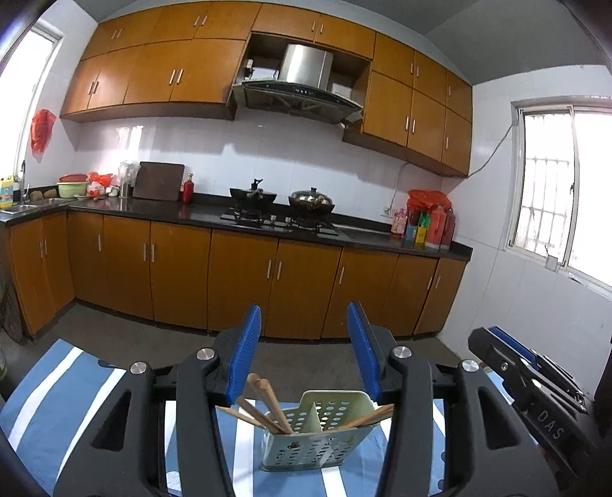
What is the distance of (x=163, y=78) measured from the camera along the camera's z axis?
42.27 inches

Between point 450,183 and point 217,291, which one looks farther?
point 450,183

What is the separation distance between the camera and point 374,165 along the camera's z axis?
1904 mm

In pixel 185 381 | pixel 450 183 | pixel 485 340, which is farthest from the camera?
pixel 450 183

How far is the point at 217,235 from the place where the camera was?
124.5cm

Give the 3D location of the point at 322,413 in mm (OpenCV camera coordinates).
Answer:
(24, 230, 271)

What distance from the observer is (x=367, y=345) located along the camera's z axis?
89 mm

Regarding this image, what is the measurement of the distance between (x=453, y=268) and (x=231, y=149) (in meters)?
2.000

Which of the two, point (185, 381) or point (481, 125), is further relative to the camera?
point (481, 125)

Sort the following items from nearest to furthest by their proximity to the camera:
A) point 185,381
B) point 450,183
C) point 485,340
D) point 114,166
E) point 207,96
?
1. point 185,381
2. point 485,340
3. point 207,96
4. point 114,166
5. point 450,183

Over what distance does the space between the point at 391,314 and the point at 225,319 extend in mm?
1170

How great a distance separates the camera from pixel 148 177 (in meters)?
1.508

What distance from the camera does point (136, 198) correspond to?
1503mm

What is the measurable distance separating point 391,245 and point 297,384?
1.090m

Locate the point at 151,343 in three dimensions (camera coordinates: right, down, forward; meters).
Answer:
(-0.967, 0.597, 1.170)

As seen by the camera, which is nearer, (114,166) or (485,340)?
(485,340)

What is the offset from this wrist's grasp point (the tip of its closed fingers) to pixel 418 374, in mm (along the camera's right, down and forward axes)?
(40, 10, -63)

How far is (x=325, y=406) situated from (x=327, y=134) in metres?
1.892

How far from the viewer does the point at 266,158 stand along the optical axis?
1.729 m

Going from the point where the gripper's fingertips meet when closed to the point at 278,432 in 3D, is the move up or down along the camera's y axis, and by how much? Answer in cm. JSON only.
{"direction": "down", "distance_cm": 15.8}

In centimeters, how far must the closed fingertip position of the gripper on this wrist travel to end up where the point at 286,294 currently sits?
131.8

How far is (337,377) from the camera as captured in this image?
4.195 ft

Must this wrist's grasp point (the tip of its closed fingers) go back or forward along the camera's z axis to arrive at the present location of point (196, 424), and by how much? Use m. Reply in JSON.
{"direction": "back", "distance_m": 0.081}

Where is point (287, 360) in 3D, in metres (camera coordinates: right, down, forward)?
(-0.114, 0.702, 1.363)

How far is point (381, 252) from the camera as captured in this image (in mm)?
1470

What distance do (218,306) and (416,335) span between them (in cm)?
165.9

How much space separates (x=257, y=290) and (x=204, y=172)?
1.021 metres
